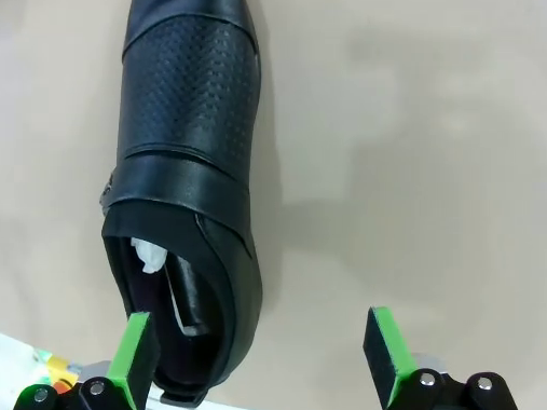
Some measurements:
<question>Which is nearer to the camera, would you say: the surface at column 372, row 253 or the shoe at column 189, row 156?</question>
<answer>the shoe at column 189, row 156</answer>
